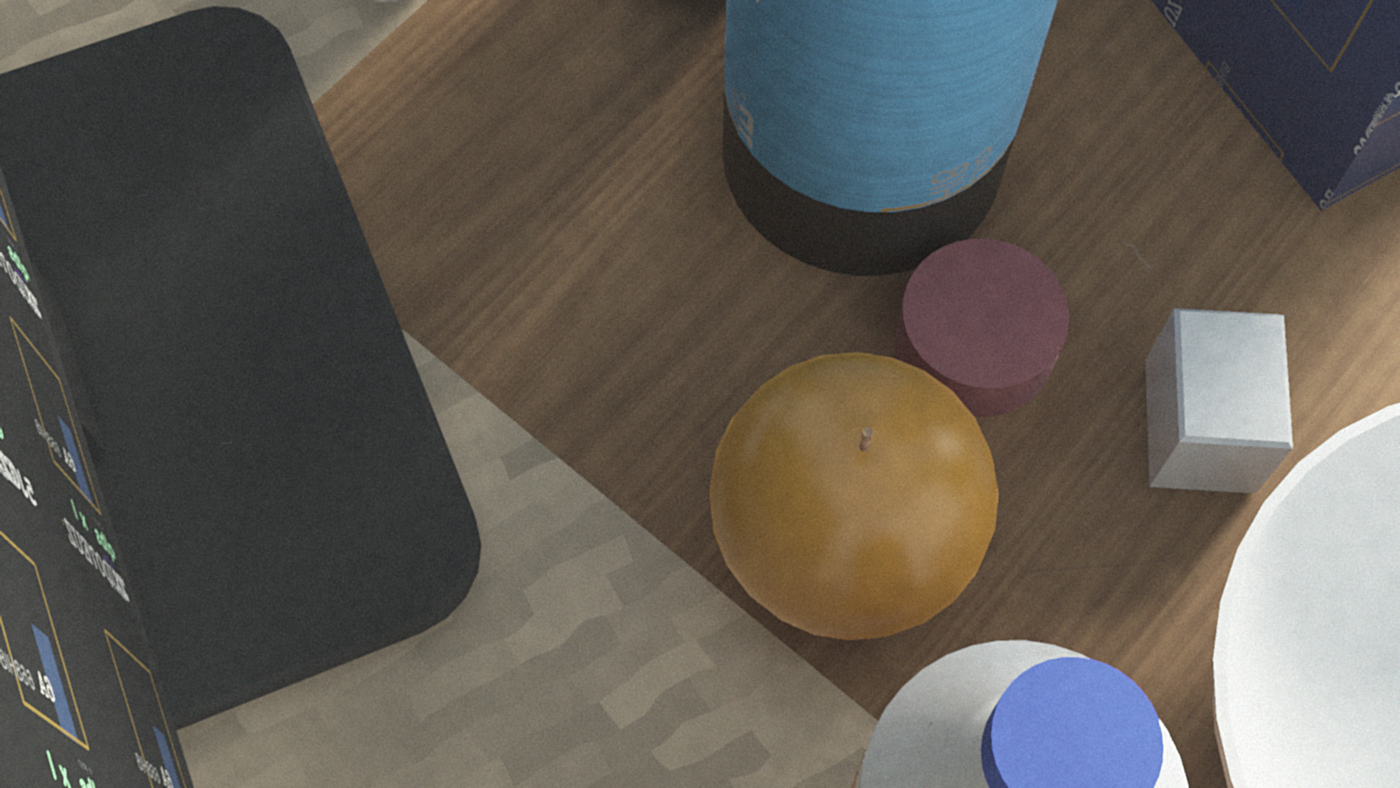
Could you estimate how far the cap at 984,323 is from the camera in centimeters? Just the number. 52.3
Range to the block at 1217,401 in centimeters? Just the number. 49.6
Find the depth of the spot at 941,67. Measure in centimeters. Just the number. 45.1
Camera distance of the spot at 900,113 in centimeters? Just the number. 46.9
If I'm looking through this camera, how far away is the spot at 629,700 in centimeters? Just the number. 50.2
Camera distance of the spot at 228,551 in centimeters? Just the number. 50.8
